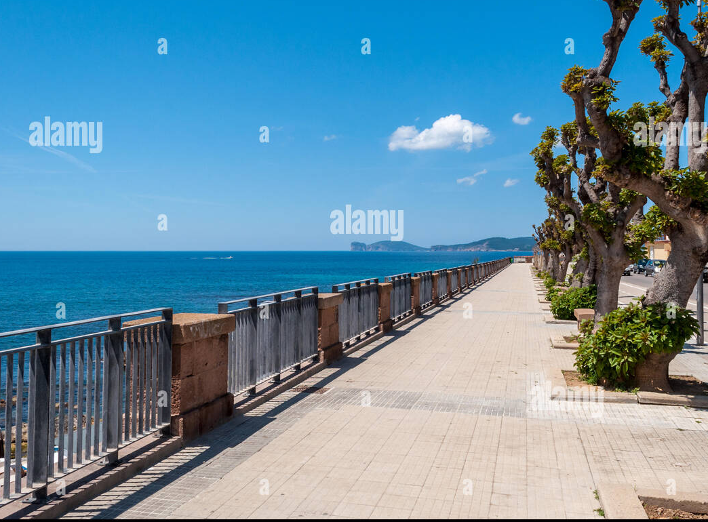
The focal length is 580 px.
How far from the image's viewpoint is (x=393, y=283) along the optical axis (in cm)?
1642

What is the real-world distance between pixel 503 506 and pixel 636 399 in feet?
14.8

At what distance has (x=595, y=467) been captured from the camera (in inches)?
223

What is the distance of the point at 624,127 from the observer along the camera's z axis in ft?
28.9

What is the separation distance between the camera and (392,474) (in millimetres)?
5451

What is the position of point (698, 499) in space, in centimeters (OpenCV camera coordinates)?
(279, 193, 467)

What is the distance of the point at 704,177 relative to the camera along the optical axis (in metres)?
8.29

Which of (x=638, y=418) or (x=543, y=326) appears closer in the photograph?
(x=638, y=418)

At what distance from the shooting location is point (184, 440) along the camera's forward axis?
619cm

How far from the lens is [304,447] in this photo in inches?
245

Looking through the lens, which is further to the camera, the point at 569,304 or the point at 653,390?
the point at 569,304

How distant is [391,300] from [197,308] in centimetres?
4300

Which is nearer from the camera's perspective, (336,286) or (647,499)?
(647,499)

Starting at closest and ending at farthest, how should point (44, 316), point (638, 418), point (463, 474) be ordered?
point (463, 474), point (638, 418), point (44, 316)

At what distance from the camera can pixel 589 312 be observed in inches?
532

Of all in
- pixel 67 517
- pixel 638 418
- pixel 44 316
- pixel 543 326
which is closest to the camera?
pixel 67 517

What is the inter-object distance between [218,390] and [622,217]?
9004mm

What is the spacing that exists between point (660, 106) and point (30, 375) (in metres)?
12.8

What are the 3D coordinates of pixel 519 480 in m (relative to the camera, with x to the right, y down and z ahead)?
(1.52, 2.01, 5.32)

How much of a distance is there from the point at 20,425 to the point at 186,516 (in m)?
1.39

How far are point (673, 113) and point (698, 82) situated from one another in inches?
36.0

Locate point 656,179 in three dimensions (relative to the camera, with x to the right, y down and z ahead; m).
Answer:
(4.41, -1.18, 8.39)

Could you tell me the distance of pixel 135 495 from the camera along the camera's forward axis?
4952 mm
